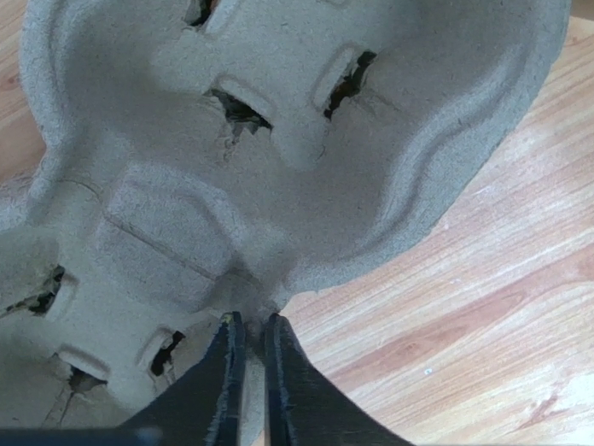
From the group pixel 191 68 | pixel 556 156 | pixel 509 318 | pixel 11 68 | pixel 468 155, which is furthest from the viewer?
pixel 509 318

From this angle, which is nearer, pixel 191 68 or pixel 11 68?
pixel 191 68

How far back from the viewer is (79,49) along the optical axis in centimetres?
12.8

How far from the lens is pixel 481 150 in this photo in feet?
0.414

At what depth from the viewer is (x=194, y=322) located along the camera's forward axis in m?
0.151

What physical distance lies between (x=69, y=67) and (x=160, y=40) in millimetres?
32

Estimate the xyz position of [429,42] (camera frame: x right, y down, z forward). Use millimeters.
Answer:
(32, -44, 140)

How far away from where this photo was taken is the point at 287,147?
0.159 m

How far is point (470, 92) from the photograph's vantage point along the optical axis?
123 mm

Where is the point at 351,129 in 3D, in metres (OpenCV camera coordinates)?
(0.014, -0.025, 0.151)

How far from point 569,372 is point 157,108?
214mm

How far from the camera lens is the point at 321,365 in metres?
0.244

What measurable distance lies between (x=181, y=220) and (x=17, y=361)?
0.263 feet

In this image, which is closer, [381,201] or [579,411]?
[381,201]

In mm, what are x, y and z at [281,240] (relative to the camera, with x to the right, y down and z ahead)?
(-4, 4, 137)

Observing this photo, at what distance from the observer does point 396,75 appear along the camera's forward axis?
0.471 ft

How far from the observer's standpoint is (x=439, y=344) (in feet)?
0.802

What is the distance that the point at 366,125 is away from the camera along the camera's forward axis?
145 millimetres

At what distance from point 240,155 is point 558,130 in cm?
13.1

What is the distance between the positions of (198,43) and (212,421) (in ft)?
0.358

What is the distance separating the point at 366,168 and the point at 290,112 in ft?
0.107

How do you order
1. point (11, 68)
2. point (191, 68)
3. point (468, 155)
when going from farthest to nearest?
point (11, 68)
point (191, 68)
point (468, 155)

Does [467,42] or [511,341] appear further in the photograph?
[511,341]
